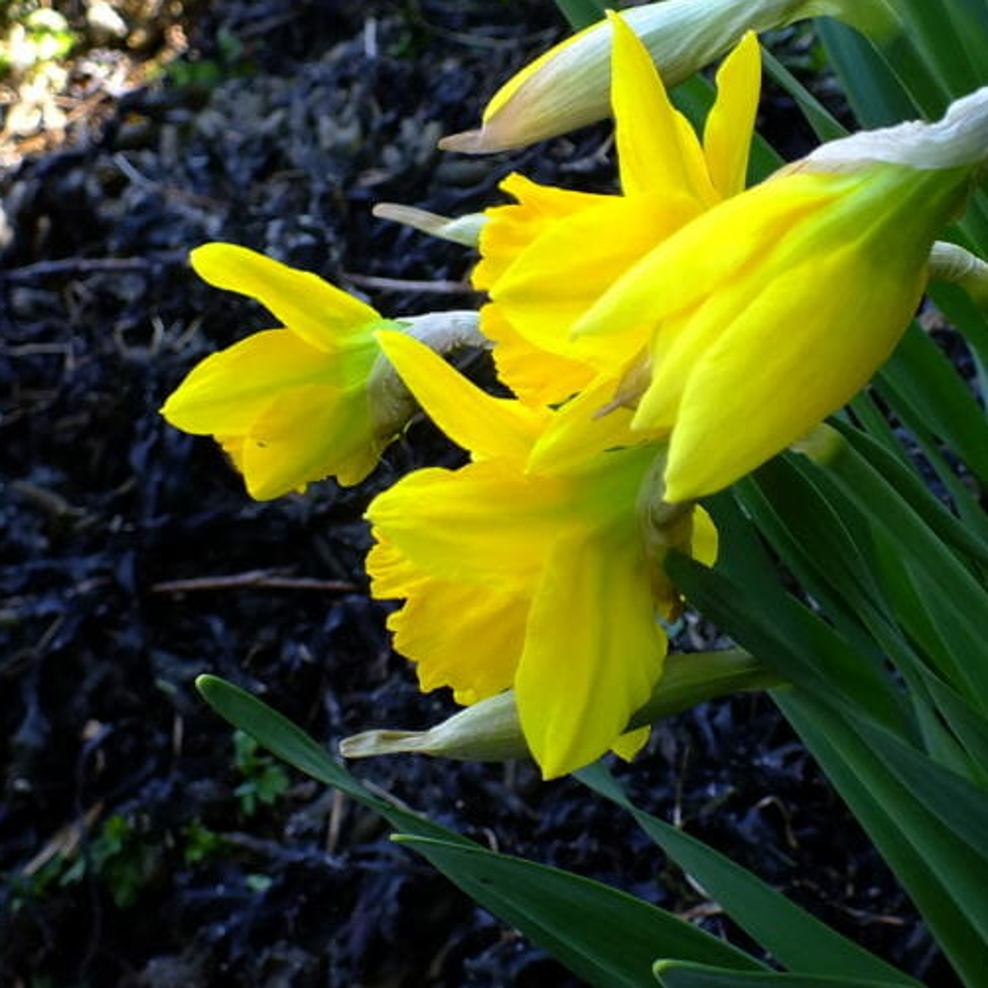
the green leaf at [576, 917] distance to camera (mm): 452
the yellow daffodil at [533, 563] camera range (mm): 367
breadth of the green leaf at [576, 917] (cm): 1.6
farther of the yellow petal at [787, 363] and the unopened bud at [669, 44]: unopened bud
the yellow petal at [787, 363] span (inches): 1.8
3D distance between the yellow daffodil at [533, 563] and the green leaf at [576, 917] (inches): 4.4
